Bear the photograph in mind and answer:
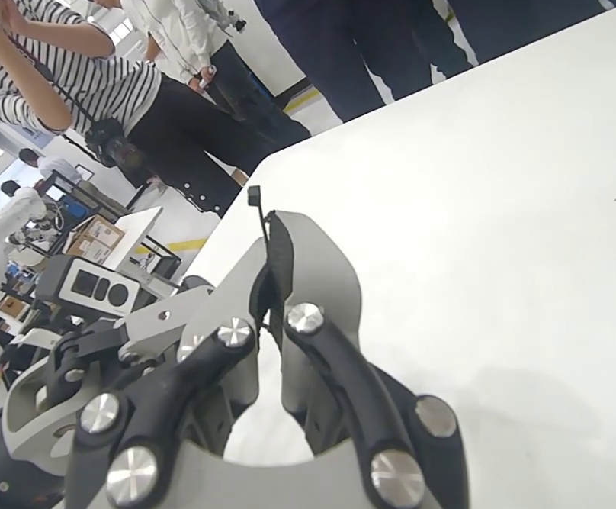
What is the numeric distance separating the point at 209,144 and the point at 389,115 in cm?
87.0

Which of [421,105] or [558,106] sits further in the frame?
[421,105]

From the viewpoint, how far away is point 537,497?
0.537 feet

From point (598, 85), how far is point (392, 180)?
6.92 inches

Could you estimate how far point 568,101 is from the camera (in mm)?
271

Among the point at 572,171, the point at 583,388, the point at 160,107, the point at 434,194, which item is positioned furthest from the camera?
the point at 160,107

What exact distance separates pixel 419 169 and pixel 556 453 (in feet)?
0.823

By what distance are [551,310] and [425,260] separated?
0.309 feet

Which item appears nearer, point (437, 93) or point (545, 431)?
point (545, 431)

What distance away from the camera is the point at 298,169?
540 mm

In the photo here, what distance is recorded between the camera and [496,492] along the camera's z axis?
174mm

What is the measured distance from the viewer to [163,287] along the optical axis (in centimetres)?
155.6

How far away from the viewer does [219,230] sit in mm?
616

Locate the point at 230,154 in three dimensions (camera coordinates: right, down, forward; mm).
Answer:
(-283, -364, 1200)

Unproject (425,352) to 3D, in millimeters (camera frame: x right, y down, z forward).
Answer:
(78, 65, 236)

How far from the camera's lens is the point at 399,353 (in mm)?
248

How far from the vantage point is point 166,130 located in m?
1.064

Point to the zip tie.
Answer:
[254,191]
